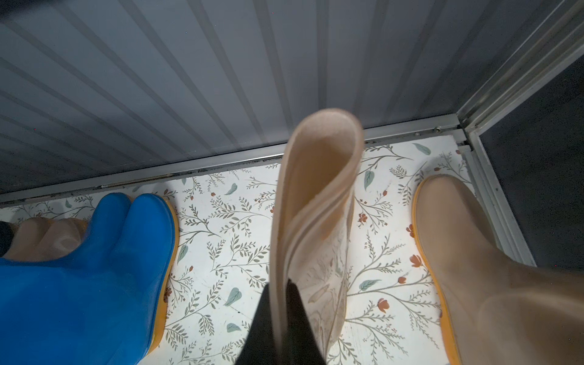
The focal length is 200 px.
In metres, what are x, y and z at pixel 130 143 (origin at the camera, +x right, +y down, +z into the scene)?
(-0.277, -0.060, 0.372)

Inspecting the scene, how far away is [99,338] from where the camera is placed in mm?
234

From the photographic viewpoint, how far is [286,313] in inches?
2.91

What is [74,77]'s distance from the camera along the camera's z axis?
0.787 feet

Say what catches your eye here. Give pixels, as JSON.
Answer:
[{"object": "beige boot", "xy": [318, 190]}]

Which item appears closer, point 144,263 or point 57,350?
point 57,350

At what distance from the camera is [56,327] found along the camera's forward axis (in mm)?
205

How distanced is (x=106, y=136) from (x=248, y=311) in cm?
35.8

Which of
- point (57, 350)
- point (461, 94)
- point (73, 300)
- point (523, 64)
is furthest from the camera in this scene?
point (461, 94)

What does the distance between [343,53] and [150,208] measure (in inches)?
14.73

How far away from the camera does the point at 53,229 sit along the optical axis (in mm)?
375

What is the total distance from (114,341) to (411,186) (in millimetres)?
453

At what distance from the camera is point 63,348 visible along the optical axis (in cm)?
20.4

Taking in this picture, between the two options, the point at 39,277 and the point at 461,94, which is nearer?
the point at 39,277

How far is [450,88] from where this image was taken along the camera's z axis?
30.9 cm

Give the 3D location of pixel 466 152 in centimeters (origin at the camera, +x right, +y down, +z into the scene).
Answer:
(30.4, -4.1, 33.7)

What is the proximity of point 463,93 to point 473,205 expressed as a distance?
17.4 centimetres

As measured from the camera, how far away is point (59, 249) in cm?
36.6
